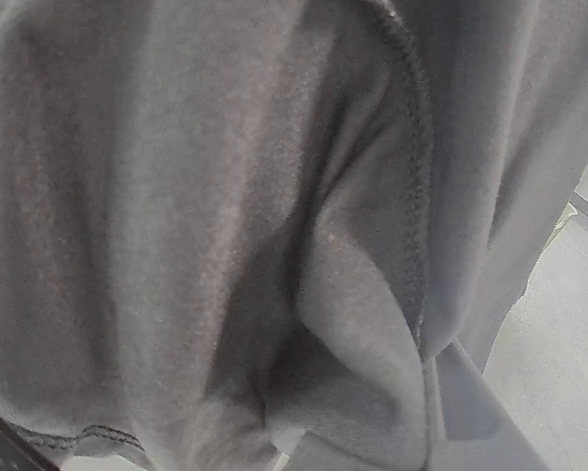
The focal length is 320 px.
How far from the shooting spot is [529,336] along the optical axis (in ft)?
2.439

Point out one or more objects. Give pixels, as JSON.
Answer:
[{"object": "hem", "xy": [418, 151]}]

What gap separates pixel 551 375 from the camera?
0.647m

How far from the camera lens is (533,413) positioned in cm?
56.4

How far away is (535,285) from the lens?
0.923m

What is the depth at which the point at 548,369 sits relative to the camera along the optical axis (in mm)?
660

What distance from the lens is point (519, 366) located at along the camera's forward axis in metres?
0.662

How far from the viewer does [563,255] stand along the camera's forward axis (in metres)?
1.119

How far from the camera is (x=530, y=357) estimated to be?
0.685 meters
